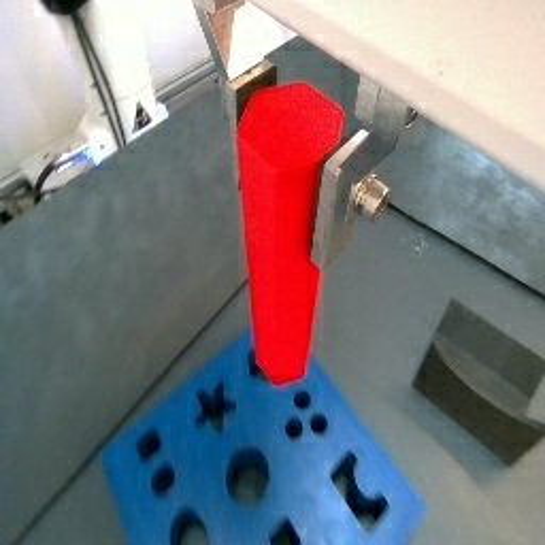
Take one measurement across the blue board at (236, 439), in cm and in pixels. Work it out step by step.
Actual span ≈ 26.9 cm
Opposite edges: (113, 439), (373, 439)
Span in the image = 373 - 113 = 260 px
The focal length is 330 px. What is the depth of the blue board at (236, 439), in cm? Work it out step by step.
Depth = focal length * actual span / span in the image = 330 * 26.9 / 260 = 34.1 cm
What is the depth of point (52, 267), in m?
0.367
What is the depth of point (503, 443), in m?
0.364
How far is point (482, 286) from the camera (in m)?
0.508
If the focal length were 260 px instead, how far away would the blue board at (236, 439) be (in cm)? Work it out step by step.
Depth = focal length * actual span / span in the image = 260 * 26.9 / 260 = 26.9 cm
